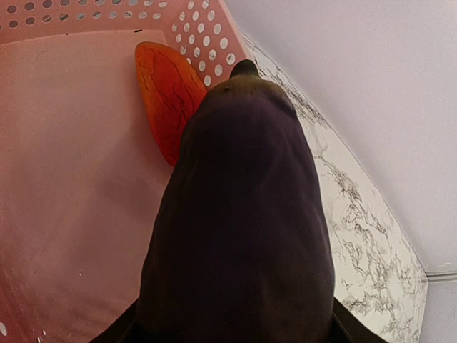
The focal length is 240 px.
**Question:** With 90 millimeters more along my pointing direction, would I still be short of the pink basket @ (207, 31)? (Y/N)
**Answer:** Y

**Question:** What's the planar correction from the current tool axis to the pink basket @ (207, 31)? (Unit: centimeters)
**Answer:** 2 centimeters left, 12 centimeters up

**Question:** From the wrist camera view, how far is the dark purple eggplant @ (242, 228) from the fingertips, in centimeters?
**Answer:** 5 centimeters

